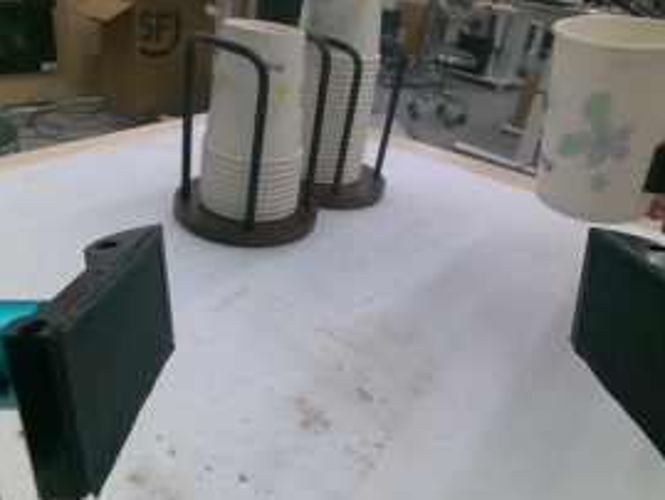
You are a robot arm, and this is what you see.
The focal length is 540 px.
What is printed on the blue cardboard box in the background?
The box is brown, and it says SF.

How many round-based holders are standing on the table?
Two.

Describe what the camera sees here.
Two dark gripper fingers reach in over a white, somewhat dirty tabletop. Toward the far side of the table, stacks of paper cups stand in holders with dark bases and black rods, and another floral cup is raised at the right. Behind the table are a cardboard box, cables on the floor and some office furniture.

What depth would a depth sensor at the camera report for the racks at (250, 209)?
36.0 centimetres.

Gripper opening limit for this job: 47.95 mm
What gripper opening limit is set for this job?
47.95 mm

